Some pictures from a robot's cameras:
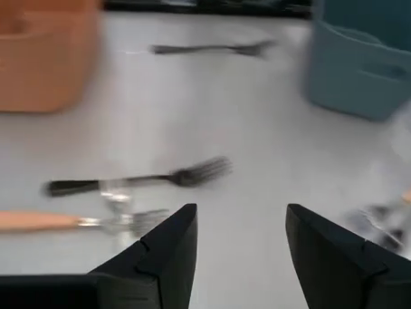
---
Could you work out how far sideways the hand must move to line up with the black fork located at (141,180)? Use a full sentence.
The lateral offset of the black fork located at (141,180) from the gripper fingertips is 99 mm to the left.
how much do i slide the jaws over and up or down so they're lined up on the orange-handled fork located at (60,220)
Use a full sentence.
The in-plane displacement between the gripper axis and the orange-handled fork located at (60,220) amounts to 172 mm to the left and 101 mm down.
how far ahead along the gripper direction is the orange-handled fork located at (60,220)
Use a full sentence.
The along-axis distance from the fingertips to the orange-handled fork located at (60,220) works out to 168 mm.
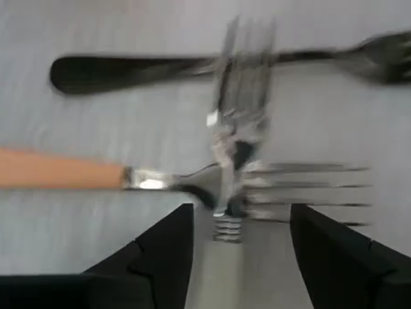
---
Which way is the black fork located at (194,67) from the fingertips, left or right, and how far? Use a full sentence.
The lateral offset of the black fork located at (194,67) from the gripper fingertips is 20 mm to the left.
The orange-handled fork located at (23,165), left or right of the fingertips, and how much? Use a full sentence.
The side offset from the fingertips to the orange-handled fork located at (23,165) works out to 95 mm to the left.
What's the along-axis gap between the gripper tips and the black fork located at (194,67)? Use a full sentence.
To be level with the black fork located at (194,67), the gripper must still advance 45 mm.
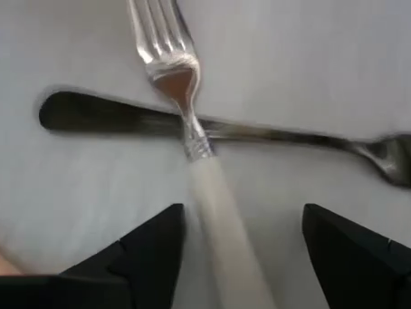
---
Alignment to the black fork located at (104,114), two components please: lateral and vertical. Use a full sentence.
Aiming the tool tip at the black fork located at (104,114) without moving forward requires 58 mm to the left and 33 mm up.
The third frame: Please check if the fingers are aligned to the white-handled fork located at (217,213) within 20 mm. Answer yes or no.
yes
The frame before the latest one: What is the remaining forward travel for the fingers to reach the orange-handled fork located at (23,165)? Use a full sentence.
Along where the gripper points, the separation between its tips and the orange-handled fork located at (23,165) is 24 mm.
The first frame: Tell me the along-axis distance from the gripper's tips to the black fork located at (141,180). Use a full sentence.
The approach-axis offset between the TCP and the black fork located at (141,180) is 228 mm.
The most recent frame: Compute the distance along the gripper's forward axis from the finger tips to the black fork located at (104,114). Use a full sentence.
Along the gripper's pointing direction, the black fork located at (104,114) lies ahead of the fingertips by 30 mm.
